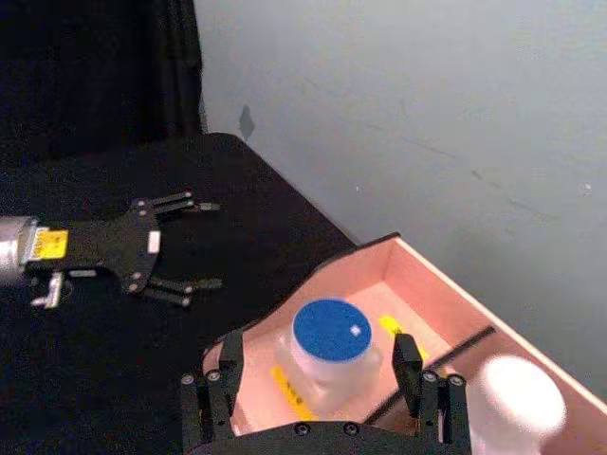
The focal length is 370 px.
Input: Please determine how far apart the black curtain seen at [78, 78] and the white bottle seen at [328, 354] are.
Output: 80.6 cm
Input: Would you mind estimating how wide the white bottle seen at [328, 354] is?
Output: 7.2 cm
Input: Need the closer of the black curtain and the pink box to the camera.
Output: the pink box
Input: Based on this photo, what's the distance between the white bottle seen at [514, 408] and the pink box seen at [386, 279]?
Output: 20.4 cm
